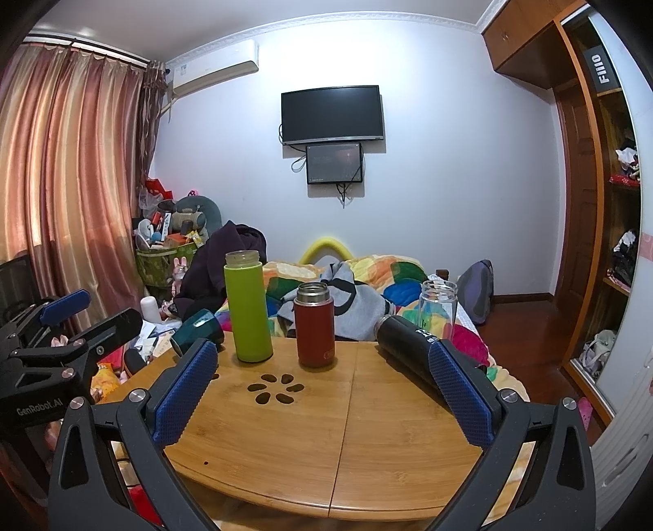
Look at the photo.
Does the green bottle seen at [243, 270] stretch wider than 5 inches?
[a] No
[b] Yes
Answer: [a]
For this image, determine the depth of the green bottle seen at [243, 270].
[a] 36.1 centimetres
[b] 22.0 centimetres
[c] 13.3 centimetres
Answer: [a]
